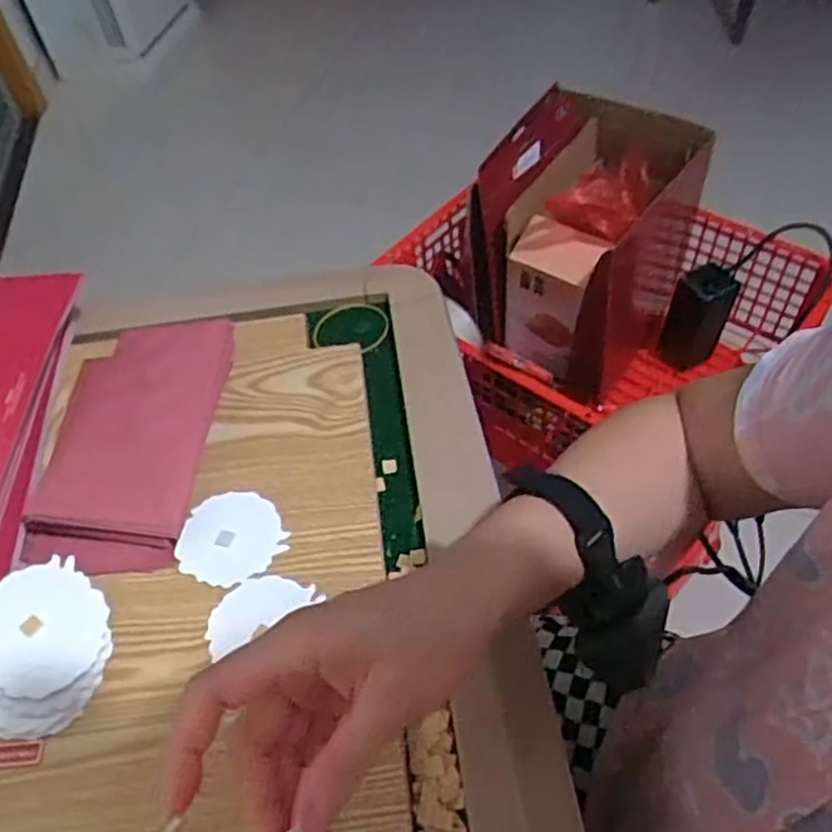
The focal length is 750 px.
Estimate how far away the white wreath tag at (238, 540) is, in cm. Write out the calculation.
Endpoints: (174, 547), (288, 547)
True size ≈ 7.6 cm
Size in pixels = 288 − 174 = 114 px
Distance = focal length × true size / size in pixels = 750 × 7.6 / 114 = 50.0 cm
